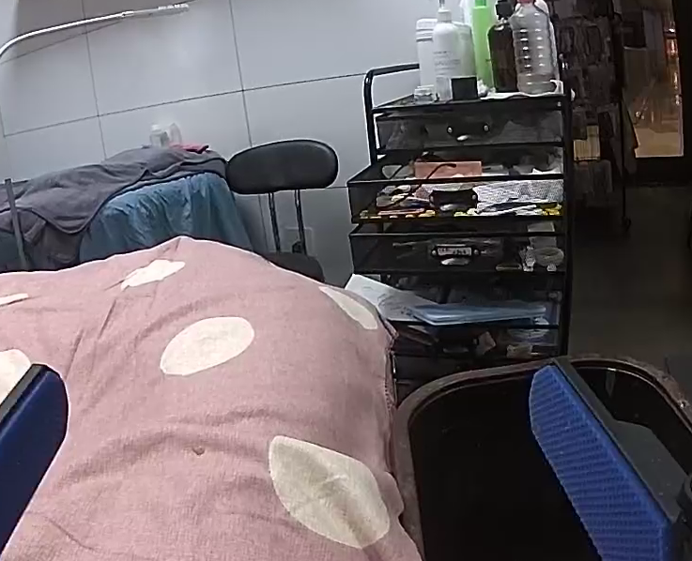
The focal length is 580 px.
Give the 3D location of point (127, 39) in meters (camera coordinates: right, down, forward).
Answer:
(-0.705, -0.770, 1.657)

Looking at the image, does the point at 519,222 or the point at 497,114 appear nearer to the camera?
the point at 519,222

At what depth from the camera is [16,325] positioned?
485 millimetres

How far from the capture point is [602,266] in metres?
2.515

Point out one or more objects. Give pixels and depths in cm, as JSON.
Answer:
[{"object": "black trolley", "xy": [460, 201], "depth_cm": 82.9}, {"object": "trash bin", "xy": [475, 408], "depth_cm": 44.4}]

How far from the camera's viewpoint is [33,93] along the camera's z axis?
188.9 centimetres

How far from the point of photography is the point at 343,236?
5.207 ft

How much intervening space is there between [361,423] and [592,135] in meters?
3.295

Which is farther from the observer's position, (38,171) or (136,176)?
(38,171)

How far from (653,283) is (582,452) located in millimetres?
2478

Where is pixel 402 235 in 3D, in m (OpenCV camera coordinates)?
(0.086, -0.069, 0.881)

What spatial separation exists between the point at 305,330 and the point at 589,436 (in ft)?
1.149

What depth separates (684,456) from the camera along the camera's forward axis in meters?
0.337

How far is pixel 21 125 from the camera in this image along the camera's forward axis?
196.9cm

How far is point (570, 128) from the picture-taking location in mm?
876

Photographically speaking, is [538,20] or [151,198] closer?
[538,20]

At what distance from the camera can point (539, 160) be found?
2.882 ft

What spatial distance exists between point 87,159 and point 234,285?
166.0cm
